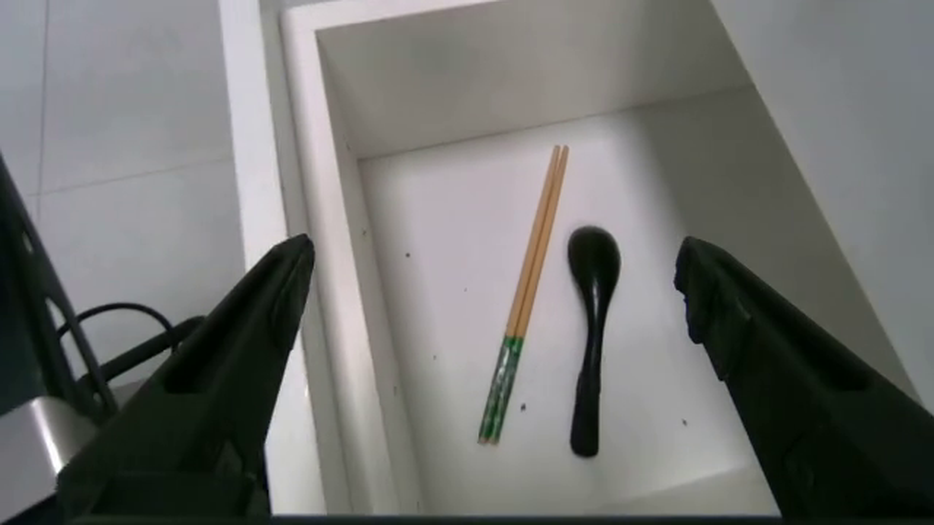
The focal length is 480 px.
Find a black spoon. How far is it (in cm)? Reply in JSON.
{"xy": [591, 247], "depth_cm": 33.3}
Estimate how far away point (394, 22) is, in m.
0.259
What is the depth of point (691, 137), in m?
0.358
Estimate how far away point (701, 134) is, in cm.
35.9
